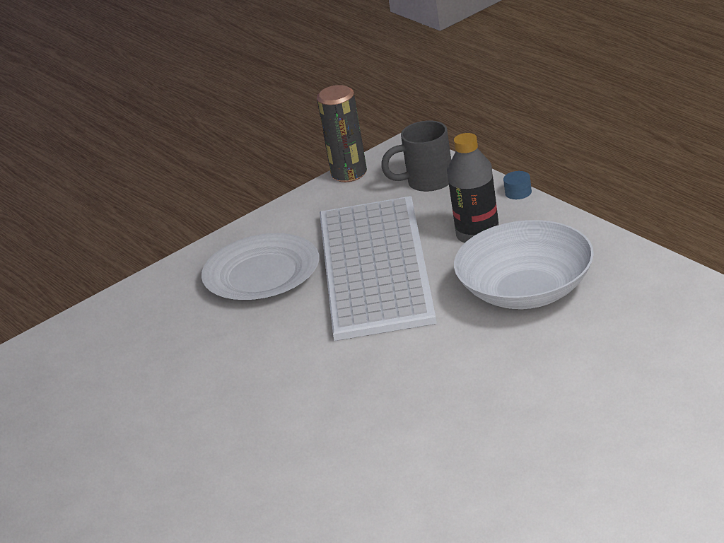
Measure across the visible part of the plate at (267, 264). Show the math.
True span: about 15.9 cm
Opposite edges: (202, 280), (317, 252)
Span in pixels = sqrt((317 - 202)^2 + (280 - 252)^2) = 118 px
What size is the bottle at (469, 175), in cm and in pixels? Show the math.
True span: about 13.6 cm
Opposite edges: (464, 133), (477, 232)
Span in pixels = sqrt((477 - 464)^2 + (232 - 133)^2) = 100 px
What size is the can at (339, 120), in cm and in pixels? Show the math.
True span: about 14.0 cm
Opposite edges: (333, 85), (350, 181)
Span in pixels = sqrt((350 - 333)^2 + (181 - 85)^2) = 97 px
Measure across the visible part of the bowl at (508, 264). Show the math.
True span: about 17.0 cm
Opposite edges: (454, 264), (590, 264)
Span in pixels = 590 - 454 = 136 px
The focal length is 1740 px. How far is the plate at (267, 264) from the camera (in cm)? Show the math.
Distance from the camera = focal length * true span / span in pixels = 1740 * 15.9 / 118 = 234.5 cm
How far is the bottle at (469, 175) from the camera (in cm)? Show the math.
Distance from the camera = focal length * true span / span in pixels = 1740 * 13.6 / 100 = 236.6 cm
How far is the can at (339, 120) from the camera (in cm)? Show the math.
Distance from the camera = focal length * true span / span in pixels = 1740 * 14.0 / 97 = 251.1 cm
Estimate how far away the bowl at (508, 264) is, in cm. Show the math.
Distance from the camera = focal length * true span / span in pixels = 1740 * 17.0 / 136 = 217.5 cm
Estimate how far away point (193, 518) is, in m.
1.930
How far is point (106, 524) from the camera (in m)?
1.944
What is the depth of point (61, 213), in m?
4.317
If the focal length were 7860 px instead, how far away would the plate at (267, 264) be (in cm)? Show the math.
Distance from the camera = focal length * true span / span in pixels = 7860 * 15.9 / 118 = 1059.1 cm
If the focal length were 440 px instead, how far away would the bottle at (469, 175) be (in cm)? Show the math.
Distance from the camera = focal length * true span / span in pixels = 440 * 13.6 / 100 = 59.8 cm
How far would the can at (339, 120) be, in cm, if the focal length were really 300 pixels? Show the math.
Distance from the camera = focal length * true span / span in pixels = 300 * 14.0 / 97 = 43.3 cm
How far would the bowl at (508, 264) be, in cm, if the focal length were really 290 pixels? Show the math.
Distance from the camera = focal length * true span / span in pixels = 290 * 17.0 / 136 = 36.2 cm
